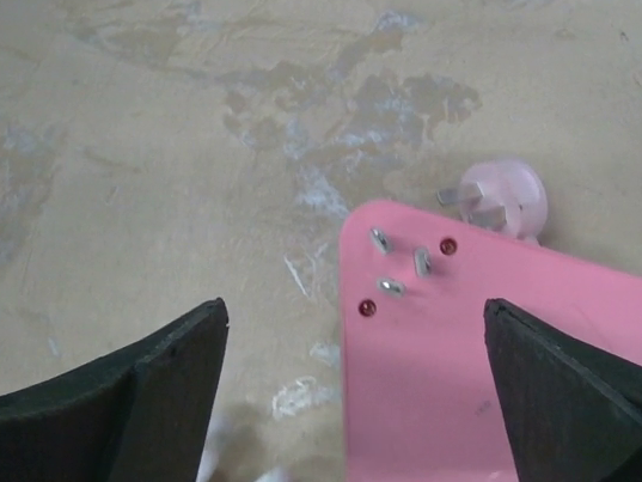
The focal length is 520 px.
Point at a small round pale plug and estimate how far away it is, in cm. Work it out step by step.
Location: (501, 195)
Endpoints: (461, 180), (548, 209)
Apparent span = √((548 - 461)² + (209 - 180)²) = 92 px
True span ≈ 4.0 cm
Distance = focal length · true span / apparent span = 520 · 4.0 / 92 = 22.6 cm
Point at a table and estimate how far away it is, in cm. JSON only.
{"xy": [60, 87], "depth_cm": 27.8}
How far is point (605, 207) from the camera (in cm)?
23.0
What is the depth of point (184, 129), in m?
0.262
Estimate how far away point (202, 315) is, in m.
0.120
